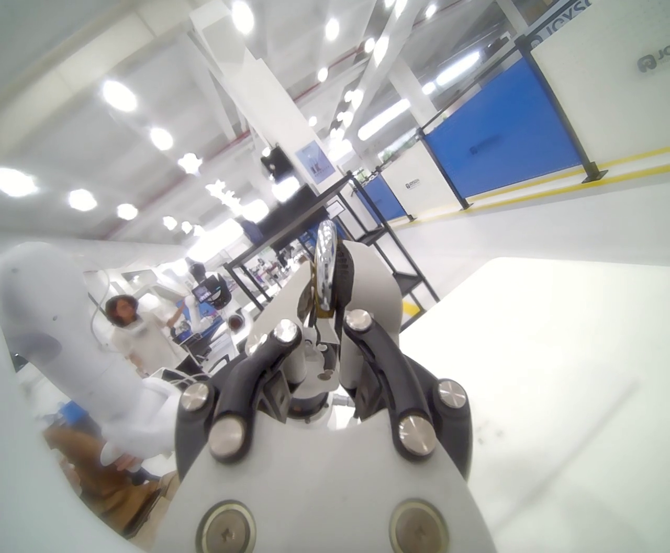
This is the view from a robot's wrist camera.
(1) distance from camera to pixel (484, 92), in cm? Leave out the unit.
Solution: 208.5
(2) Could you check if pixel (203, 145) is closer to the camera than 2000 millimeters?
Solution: No.
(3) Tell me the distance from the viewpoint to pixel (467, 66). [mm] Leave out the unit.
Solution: 4723
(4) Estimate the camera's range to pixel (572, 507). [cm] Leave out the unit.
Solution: 21.0
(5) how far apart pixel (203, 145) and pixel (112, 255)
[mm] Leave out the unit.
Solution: 2792
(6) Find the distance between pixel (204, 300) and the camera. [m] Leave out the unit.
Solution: 2.513
